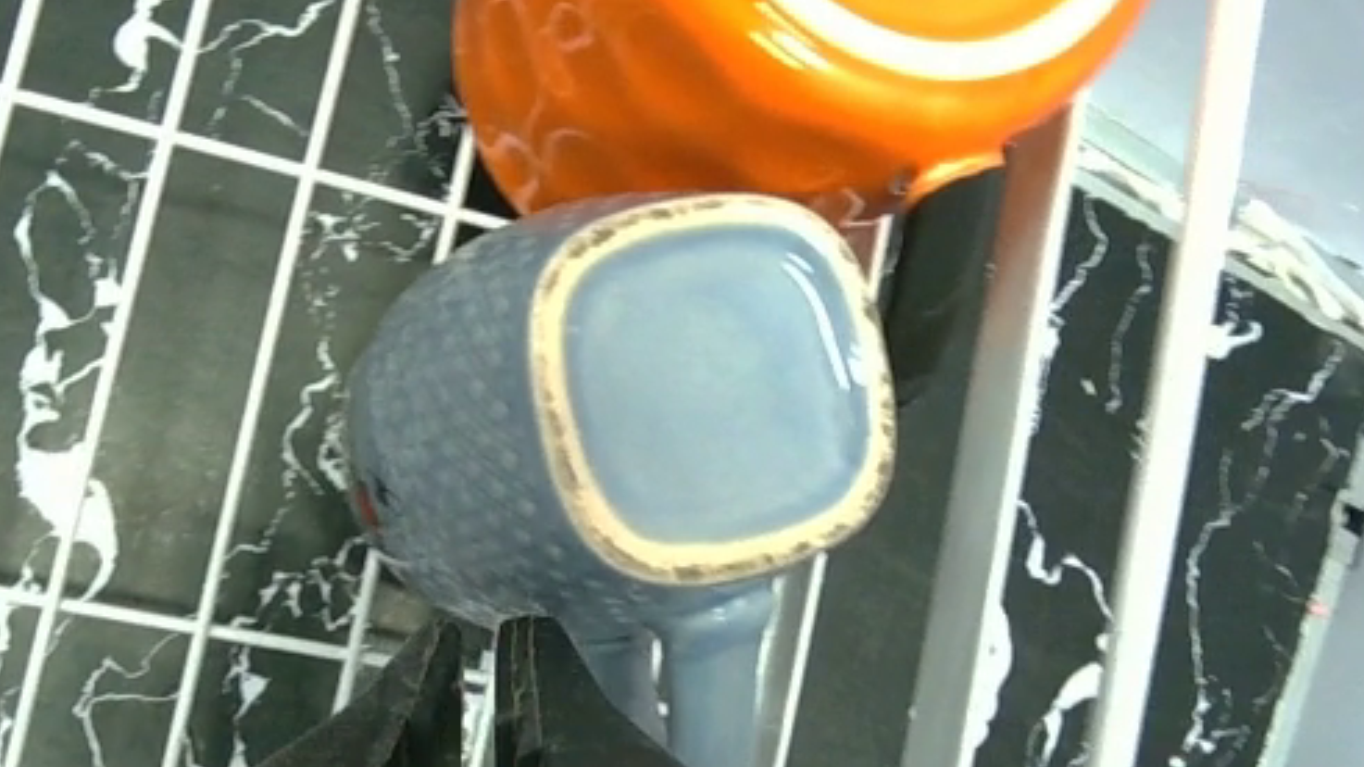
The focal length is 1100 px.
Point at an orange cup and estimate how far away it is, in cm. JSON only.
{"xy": [826, 23], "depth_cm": 12.9}
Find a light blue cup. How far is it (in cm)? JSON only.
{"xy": [623, 412], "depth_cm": 12.0}
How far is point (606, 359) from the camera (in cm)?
12.1
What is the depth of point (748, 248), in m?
0.12
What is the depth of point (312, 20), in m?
0.24
